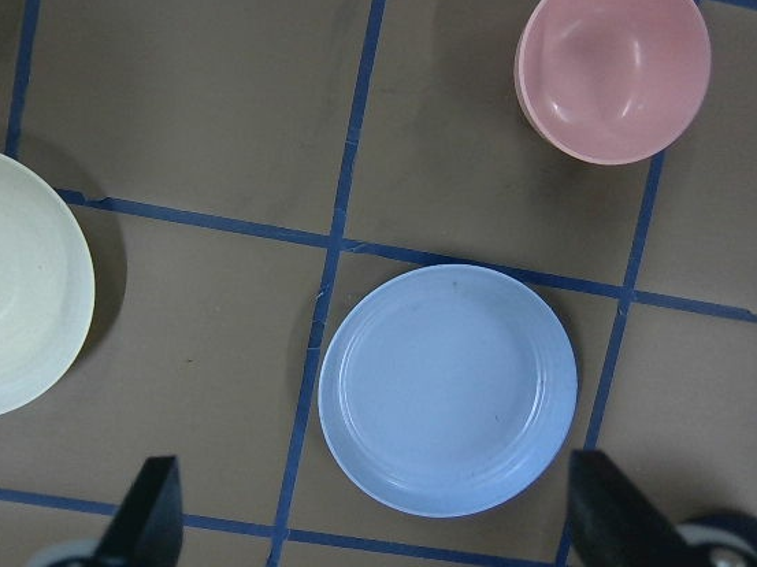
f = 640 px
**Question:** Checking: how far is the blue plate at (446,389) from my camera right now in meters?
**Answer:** Roughly 0.510 metres from the viewpoint.

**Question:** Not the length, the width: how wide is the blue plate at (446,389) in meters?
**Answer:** That'd be about 0.202 metres.

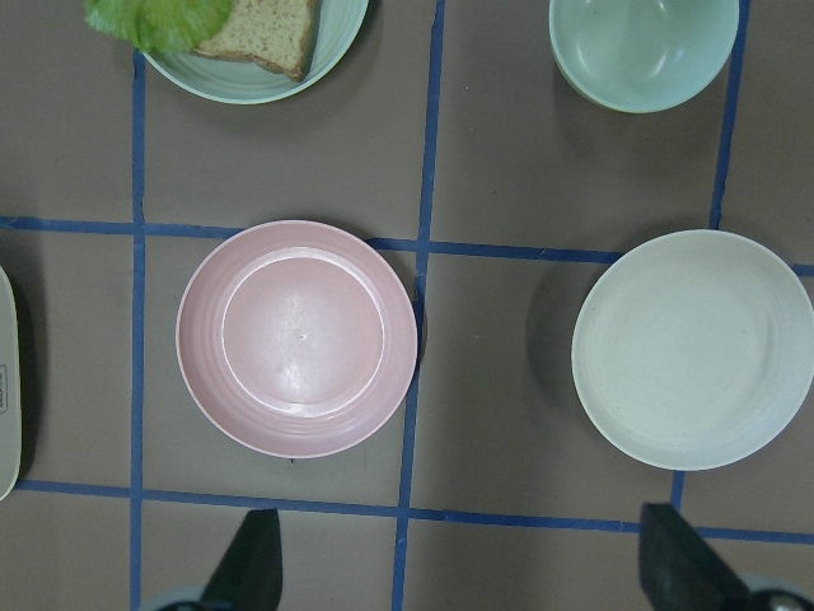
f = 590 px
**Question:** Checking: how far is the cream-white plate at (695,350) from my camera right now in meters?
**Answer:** Roughly 0.505 metres from the viewpoint.

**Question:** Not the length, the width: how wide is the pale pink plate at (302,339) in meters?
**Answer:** That'd be about 0.203 metres.

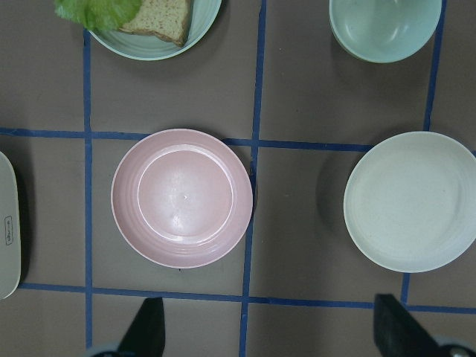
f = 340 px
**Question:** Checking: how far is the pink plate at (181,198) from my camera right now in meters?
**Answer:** Roughly 0.511 metres from the viewpoint.

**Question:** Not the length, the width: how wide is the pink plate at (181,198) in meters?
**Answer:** That'd be about 0.203 metres.

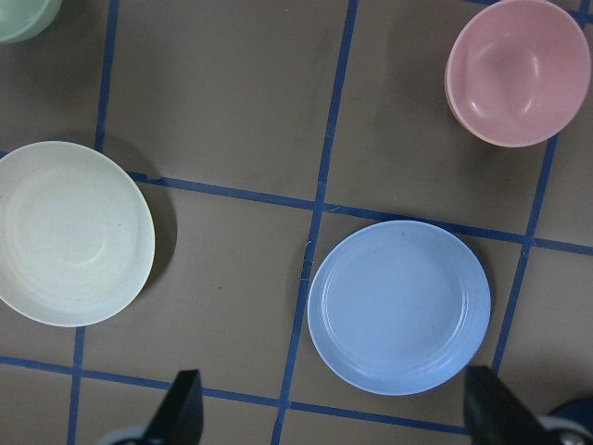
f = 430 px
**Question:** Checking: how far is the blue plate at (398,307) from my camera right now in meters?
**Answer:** Roughly 0.495 metres from the viewpoint.

